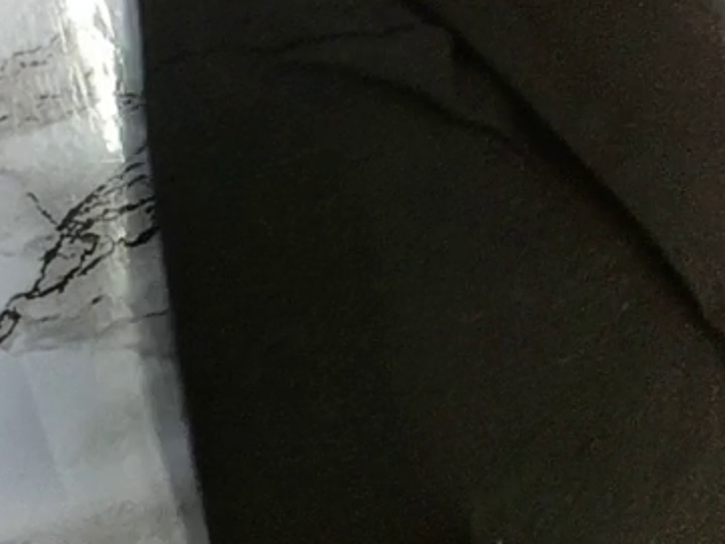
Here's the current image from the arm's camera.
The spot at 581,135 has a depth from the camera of 12.1 cm.
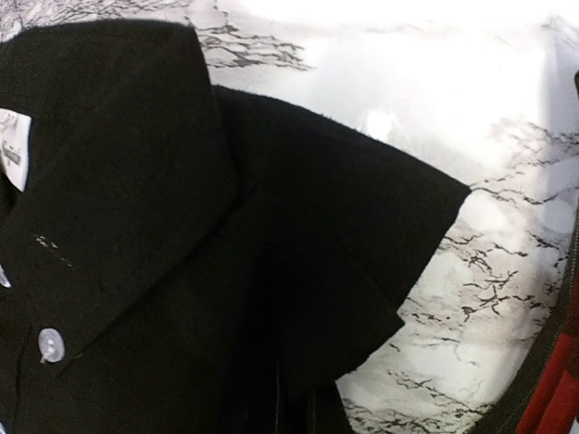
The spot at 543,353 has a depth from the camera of 8.9 cm.
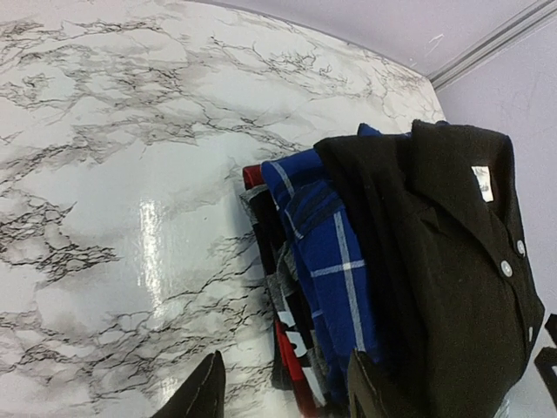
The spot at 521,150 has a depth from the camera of 42.1 cm.
